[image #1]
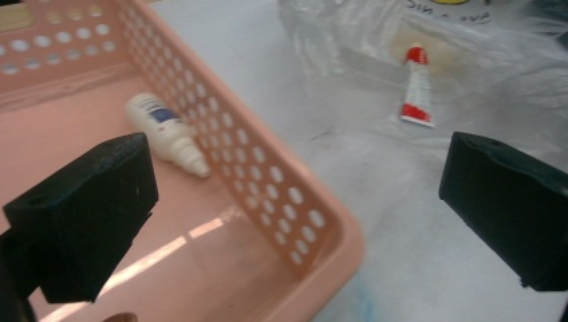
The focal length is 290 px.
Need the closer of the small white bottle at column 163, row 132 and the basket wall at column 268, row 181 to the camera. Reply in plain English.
Comparing the small white bottle at column 163, row 132 with the basket wall at column 268, row 181, the nearer to the camera is the basket wall.

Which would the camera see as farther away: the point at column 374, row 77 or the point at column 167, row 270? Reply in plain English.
Between the point at column 374, row 77 and the point at column 167, row 270, the object deeper in the scene is the point at column 374, row 77.

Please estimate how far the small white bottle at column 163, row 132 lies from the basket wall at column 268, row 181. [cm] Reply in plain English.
The 3D distance between the small white bottle at column 163, row 132 and the basket wall at column 268, row 181 comes to 9.3 centimetres.

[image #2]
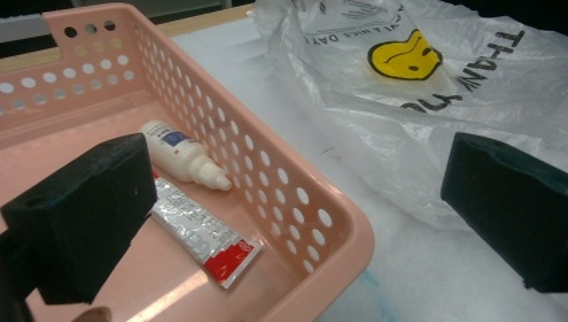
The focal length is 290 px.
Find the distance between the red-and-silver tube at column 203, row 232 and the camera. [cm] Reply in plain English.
The depth of the red-and-silver tube at column 203, row 232 is 18.3 centimetres.

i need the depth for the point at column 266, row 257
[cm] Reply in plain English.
From the lens, the point at column 266, row 257 is about 18.5 centimetres away.

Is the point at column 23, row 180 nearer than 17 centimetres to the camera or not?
nope

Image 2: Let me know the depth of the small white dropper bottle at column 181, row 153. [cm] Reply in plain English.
Looking through the camera, the small white dropper bottle at column 181, row 153 is about 20.6 centimetres away.

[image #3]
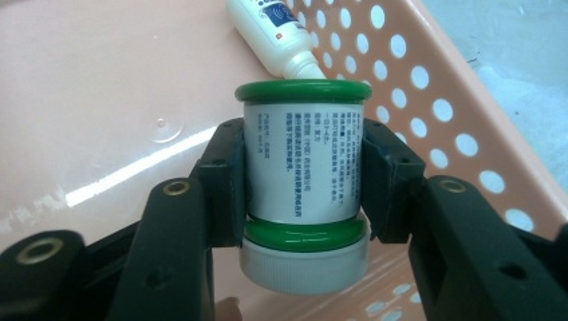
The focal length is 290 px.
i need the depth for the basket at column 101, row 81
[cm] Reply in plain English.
Along the camera's viewing axis, the basket at column 101, row 81 is 16.8 centimetres out.

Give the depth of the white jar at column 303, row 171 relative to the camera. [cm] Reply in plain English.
The white jar at column 303, row 171 has a depth from the camera of 8.6 centimetres.

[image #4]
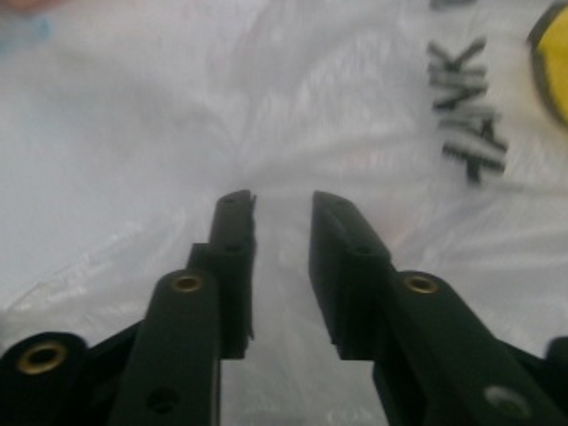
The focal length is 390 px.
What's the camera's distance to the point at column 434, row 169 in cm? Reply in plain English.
The range from the camera to the point at column 434, row 169 is 16.6 centimetres.

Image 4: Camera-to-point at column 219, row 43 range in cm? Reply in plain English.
The point at column 219, row 43 sits 21.9 centimetres from the camera.

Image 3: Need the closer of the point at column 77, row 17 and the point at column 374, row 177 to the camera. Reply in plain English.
Depth-wise, of the point at column 77, row 17 and the point at column 374, row 177, the nearer is the point at column 374, row 177.

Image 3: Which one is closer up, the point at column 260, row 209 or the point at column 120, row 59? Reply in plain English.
Of the point at column 260, row 209 and the point at column 120, row 59, the lower depth value goes to the point at column 260, row 209.

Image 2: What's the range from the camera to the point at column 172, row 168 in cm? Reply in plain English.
Relative to the camera, the point at column 172, row 168 sits at a depth of 21.0 centimetres.

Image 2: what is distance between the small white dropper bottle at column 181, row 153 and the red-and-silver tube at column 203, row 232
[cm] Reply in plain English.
Taking depth into account, the small white dropper bottle at column 181, row 153 and the red-and-silver tube at column 203, row 232 are 5.9 centimetres apart.

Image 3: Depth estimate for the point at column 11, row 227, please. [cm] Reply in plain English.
Relative to the camera, the point at column 11, row 227 sits at a depth of 14.3 centimetres.

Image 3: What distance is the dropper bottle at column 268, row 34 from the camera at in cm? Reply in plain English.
The photo places the dropper bottle at column 268, row 34 at a depth of 15.4 centimetres.

